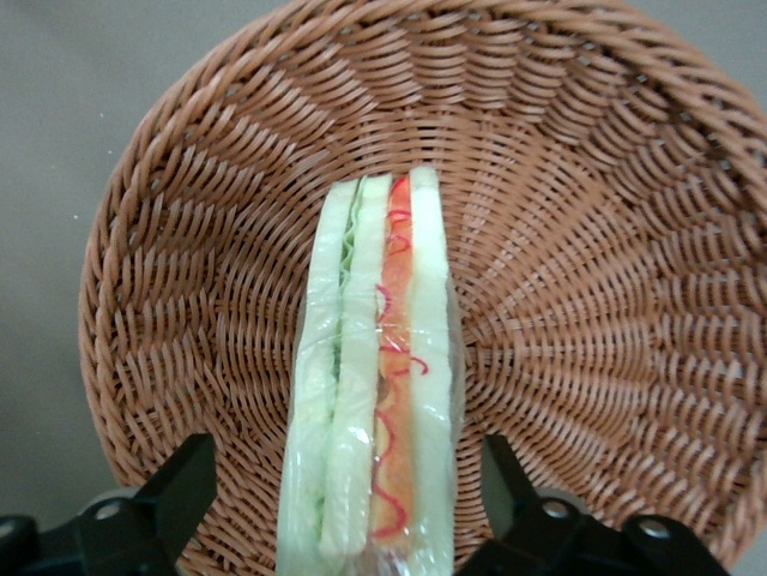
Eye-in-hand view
sideways + vertical offset from gripper axis to the sandwich @ (378,396) Answer: 0.9 cm right and 2.6 cm up, roughly.
Is the reddish-brown wicker basket @ (598,239) on the left or right of the gripper as seen in the photo? Answer: Looks like right.
How far to go forward till I'm level with the reddish-brown wicker basket @ (598,239)? Answer: The reddish-brown wicker basket @ (598,239) is 5.3 cm ahead.
